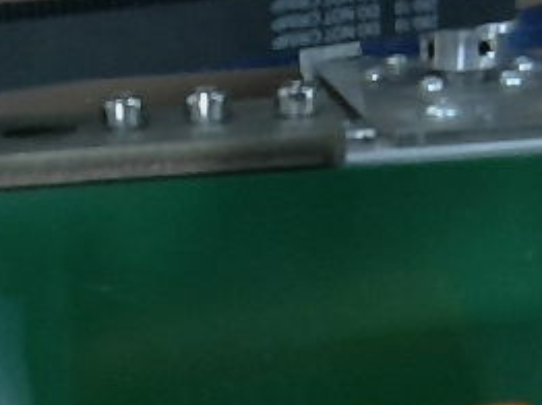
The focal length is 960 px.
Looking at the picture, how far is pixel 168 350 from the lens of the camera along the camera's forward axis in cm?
16.5

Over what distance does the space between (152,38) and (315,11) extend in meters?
0.030

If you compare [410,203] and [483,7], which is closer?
[410,203]

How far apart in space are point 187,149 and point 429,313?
5.3cm

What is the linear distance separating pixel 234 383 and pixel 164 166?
1.66 inches

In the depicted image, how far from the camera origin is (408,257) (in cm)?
16.7

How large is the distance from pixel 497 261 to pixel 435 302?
13 mm

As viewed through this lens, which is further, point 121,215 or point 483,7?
point 483,7

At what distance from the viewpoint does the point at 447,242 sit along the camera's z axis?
0.167 metres

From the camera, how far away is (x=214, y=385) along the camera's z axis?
169mm

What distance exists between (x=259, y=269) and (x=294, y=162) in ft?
0.064

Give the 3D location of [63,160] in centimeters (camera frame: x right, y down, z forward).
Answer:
(-3.3, -0.7, 15.2)

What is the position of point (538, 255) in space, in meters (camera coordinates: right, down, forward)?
(0.047, 0.009, 0.171)

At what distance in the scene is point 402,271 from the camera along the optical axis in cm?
16.7

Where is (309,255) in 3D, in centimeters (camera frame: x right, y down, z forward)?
(0.6, 0.9, 16.4)

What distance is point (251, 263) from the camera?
162 millimetres

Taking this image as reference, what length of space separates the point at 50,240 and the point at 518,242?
0.080m

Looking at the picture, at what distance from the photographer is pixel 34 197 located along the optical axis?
15.2 cm

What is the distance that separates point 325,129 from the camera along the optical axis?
160mm

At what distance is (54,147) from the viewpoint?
153 millimetres
